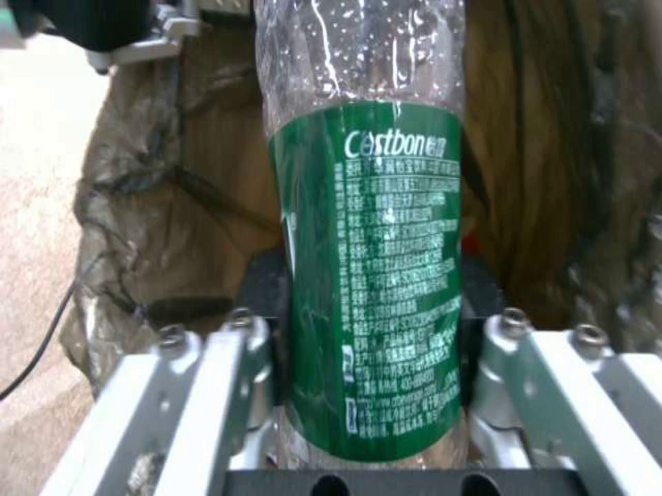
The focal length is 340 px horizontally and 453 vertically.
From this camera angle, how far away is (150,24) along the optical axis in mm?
207

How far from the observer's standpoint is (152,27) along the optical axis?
8.24 inches

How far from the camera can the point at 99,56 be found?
0.189 metres
